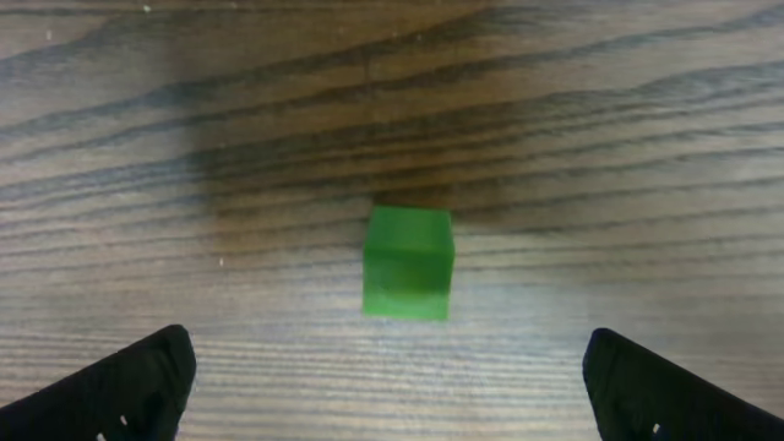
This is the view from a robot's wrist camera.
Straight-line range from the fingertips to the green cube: 0.03 m.
